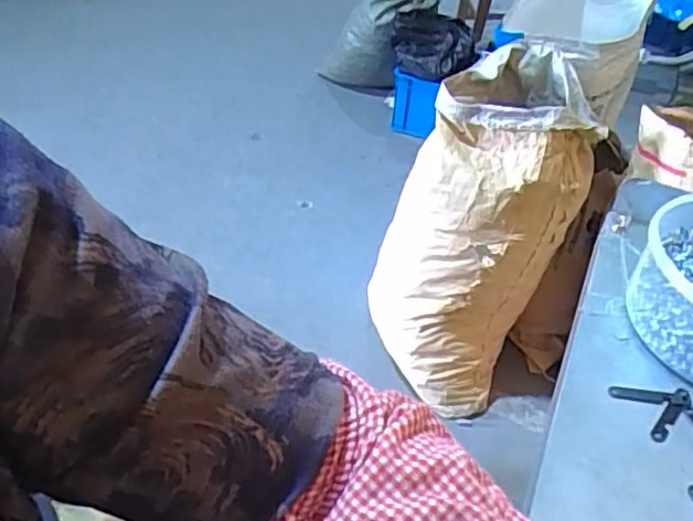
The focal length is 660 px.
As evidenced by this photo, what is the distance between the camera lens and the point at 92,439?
0.798 feet

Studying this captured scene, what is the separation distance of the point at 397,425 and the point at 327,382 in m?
0.038

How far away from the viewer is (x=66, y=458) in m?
0.244

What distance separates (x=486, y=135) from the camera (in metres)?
1.190

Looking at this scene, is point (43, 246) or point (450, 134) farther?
point (450, 134)

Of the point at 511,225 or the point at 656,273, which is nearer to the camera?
the point at 656,273

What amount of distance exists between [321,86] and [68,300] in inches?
88.67

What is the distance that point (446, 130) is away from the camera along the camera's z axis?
3.974 feet

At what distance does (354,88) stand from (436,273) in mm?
1182

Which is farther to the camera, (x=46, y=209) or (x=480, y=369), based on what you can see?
(x=480, y=369)

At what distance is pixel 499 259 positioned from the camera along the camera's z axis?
125.4 cm

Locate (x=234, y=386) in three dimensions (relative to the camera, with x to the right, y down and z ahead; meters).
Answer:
(-0.045, 0.051, 0.269)

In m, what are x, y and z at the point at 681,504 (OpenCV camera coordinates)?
(0.190, 0.139, 0.376)

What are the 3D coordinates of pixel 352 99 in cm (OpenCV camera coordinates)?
(2.1, -56.1, 231.9)

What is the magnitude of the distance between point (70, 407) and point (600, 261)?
437mm

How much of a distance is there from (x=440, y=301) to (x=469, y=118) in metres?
0.359

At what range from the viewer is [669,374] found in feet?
1.473

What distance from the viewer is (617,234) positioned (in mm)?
562

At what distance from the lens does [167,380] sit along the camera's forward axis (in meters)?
0.249

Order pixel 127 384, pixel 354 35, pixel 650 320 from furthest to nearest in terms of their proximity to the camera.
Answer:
pixel 354 35
pixel 650 320
pixel 127 384

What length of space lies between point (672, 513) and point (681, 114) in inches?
50.74

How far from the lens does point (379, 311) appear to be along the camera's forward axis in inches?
58.98

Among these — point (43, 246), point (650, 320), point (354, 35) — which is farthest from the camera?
point (354, 35)
